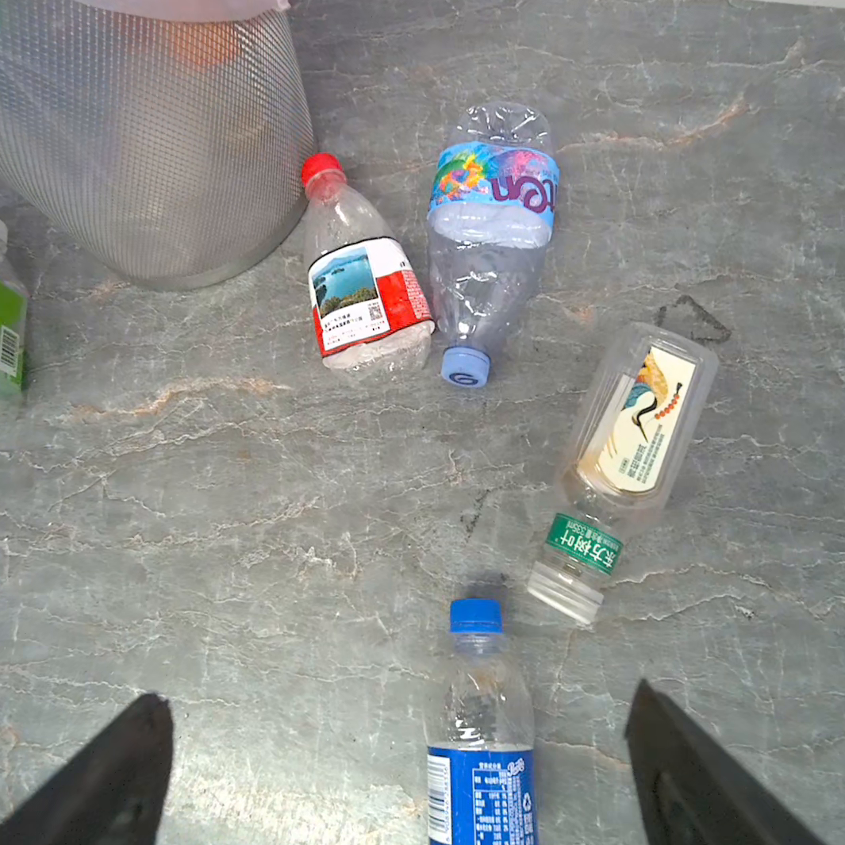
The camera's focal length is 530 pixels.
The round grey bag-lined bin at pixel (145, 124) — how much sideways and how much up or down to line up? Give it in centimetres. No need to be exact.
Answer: left 14 / up 9
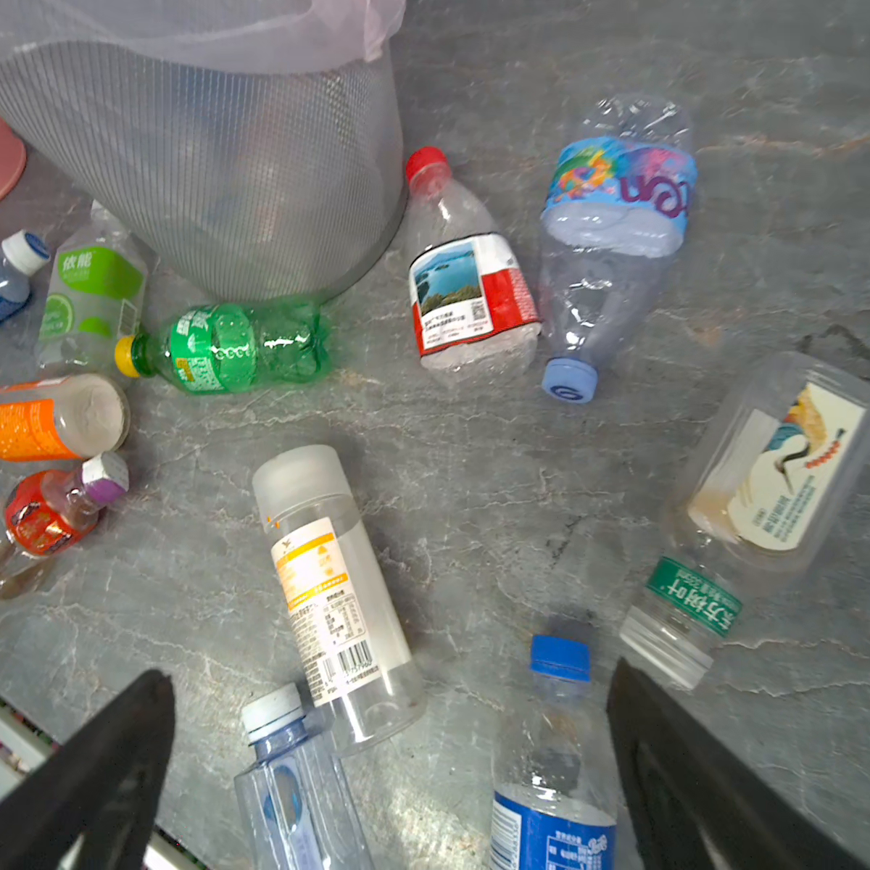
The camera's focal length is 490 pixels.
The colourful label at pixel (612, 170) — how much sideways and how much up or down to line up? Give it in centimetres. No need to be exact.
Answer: right 14 / up 8
